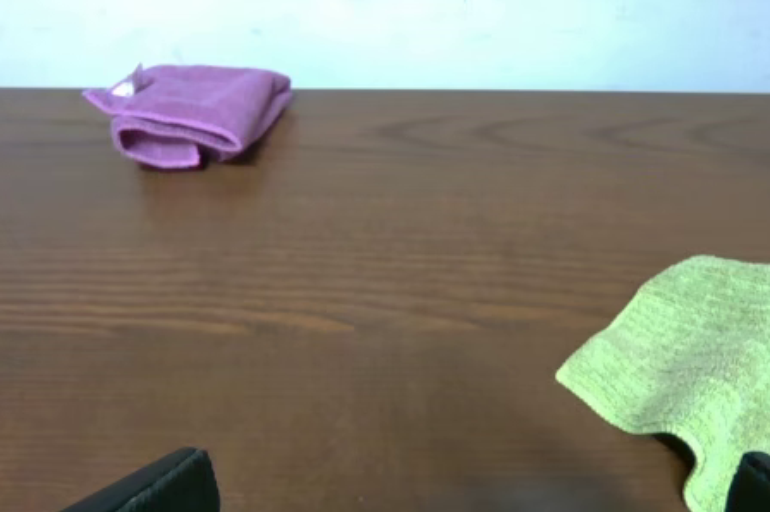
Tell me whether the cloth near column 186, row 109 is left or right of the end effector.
left
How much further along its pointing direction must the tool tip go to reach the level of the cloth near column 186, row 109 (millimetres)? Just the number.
382
